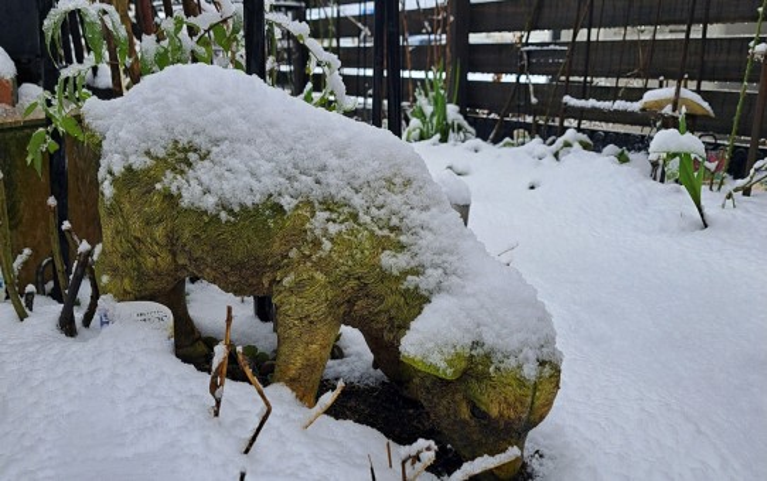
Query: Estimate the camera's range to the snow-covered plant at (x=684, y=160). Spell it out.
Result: Seven feet.
